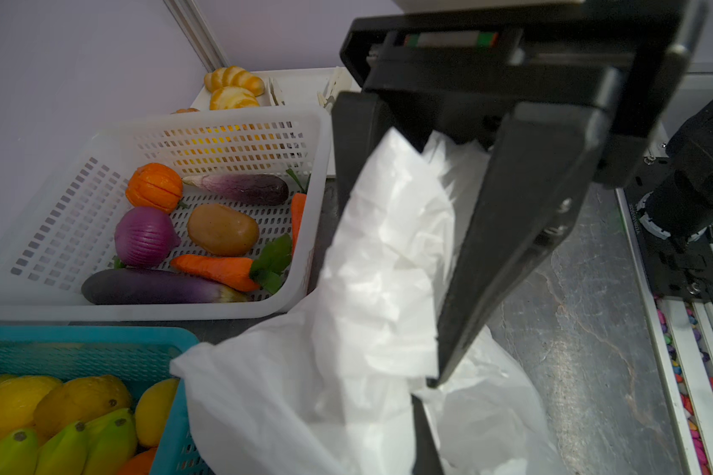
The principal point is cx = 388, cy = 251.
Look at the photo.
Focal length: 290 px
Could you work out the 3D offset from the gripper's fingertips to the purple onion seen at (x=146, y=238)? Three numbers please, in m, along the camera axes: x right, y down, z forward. (-0.309, -0.064, 0.260)
